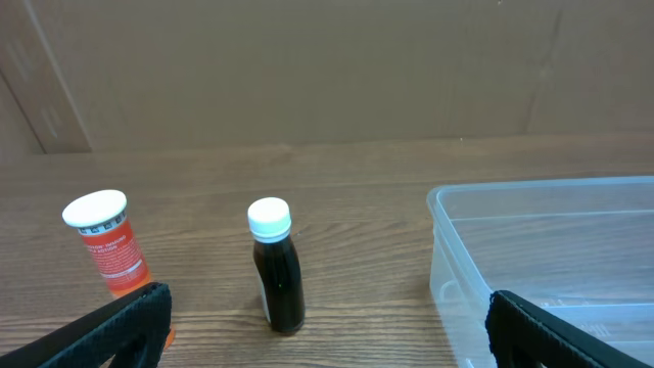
1. To get the container at pixel (548,239) more centred, should the arm rotate the camera a bit right? Answer in JSON.
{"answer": "yes"}
2. Would pushing the dark bottle at pixel (269,214) toward the gripper mean moving it rightward in the camera's view? Answer in JSON.
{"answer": "yes"}
